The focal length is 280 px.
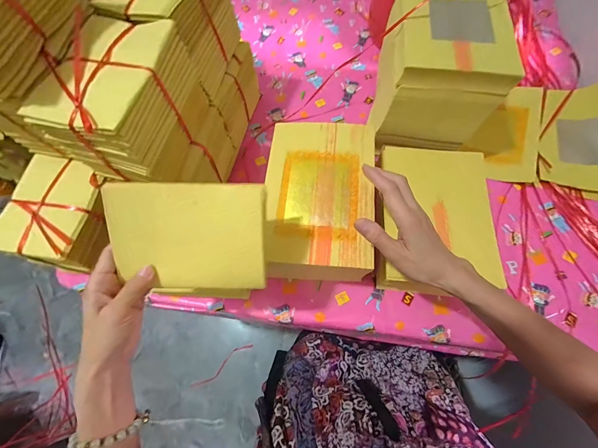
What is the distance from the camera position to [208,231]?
301mm

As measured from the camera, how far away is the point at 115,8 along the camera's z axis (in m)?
0.369

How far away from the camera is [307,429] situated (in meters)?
0.433

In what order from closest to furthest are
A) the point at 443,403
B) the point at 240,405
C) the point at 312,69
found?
the point at 443,403 < the point at 312,69 < the point at 240,405

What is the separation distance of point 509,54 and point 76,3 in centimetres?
57.3

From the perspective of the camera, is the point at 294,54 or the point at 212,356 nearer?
the point at 294,54

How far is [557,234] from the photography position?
481 mm

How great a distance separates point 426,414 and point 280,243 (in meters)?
0.348

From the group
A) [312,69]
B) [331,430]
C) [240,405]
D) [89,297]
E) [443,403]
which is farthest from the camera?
[240,405]

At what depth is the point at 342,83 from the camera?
63.9 cm

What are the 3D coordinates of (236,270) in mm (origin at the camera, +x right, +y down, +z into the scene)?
(-70, 52, 314)

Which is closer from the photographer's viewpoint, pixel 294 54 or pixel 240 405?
pixel 294 54

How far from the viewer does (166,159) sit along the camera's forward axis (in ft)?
1.244

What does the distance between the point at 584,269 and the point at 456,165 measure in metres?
0.265

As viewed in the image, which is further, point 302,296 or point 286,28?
point 286,28

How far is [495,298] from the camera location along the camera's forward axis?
30.9 cm

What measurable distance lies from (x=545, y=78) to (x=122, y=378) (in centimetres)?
94.3

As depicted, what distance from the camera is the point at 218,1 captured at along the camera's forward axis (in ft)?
1.432

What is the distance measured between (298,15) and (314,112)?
1.044 ft

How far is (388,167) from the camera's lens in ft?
1.623

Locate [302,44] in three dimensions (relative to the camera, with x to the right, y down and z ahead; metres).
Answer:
(0.008, -0.448, 0.702)

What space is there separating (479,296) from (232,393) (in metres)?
1.081

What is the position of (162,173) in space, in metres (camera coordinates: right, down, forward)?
(-0.182, -0.067, 0.376)
